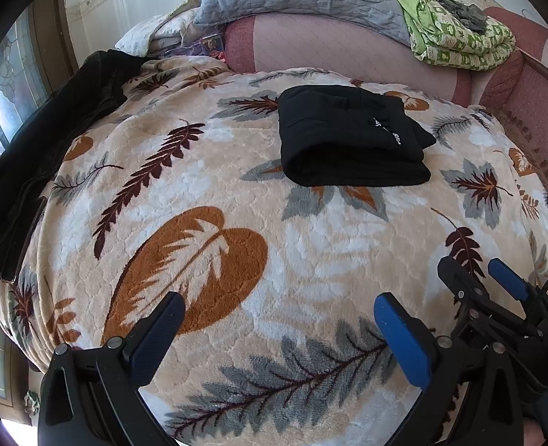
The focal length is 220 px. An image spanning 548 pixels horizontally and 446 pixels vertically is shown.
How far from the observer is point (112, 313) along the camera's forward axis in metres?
0.144

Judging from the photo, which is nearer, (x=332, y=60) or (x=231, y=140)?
(x=231, y=140)

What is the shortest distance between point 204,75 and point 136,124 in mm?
268

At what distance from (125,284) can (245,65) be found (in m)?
0.594

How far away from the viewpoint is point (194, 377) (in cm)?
12.0

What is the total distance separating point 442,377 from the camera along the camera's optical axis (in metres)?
0.043

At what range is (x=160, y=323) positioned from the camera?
8.3 centimetres

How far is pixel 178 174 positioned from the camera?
0.236m

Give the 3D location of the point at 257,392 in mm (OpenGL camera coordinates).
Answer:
(-12, -111, -116)

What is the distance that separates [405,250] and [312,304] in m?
0.099

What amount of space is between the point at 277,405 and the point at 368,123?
0.909 ft

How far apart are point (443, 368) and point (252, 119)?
33.4cm

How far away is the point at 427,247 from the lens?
0.570 feet

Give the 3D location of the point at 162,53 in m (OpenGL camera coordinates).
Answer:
(-0.341, 0.511, -0.468)

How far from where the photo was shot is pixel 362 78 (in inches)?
18.96

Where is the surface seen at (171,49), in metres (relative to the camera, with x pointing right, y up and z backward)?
(-0.306, 0.513, -0.463)

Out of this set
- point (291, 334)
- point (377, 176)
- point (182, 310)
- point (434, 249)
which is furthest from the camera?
point (377, 176)

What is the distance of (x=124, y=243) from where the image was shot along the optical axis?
0.595 feet

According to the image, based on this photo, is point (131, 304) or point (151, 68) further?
point (151, 68)

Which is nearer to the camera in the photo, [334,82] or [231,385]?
[231,385]

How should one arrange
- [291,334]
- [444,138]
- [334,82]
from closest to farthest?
[291,334] < [444,138] < [334,82]

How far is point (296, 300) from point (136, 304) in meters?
0.129

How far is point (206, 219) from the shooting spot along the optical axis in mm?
197
